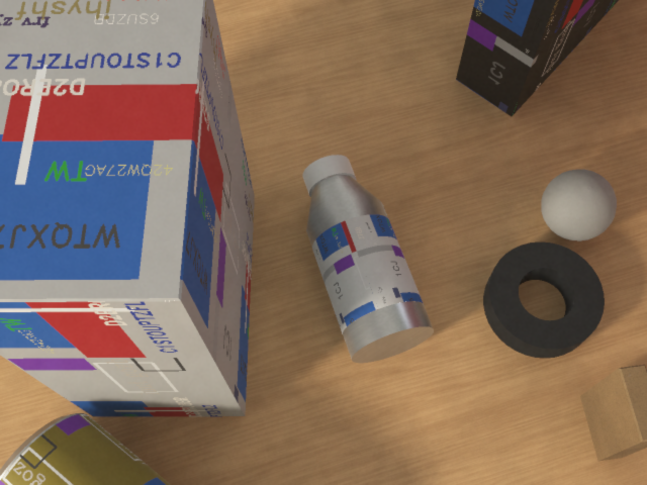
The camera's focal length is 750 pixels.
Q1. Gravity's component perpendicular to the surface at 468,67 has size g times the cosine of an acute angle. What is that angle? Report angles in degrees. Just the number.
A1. 90

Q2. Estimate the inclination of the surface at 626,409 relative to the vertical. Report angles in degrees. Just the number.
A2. 1

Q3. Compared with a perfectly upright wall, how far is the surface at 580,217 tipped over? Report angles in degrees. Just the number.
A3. 41

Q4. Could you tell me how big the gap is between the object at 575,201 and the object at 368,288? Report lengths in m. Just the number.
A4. 0.09

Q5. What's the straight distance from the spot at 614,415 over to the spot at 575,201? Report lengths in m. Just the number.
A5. 0.12

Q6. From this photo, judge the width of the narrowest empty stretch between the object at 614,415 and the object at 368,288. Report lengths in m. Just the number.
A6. 0.09

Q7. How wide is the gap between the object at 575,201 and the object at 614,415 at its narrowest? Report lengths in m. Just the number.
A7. 0.09

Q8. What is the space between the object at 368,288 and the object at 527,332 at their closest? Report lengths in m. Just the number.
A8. 0.04

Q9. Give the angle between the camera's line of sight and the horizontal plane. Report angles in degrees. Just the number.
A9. 66

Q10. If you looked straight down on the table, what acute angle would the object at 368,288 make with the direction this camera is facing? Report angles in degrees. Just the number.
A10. 16

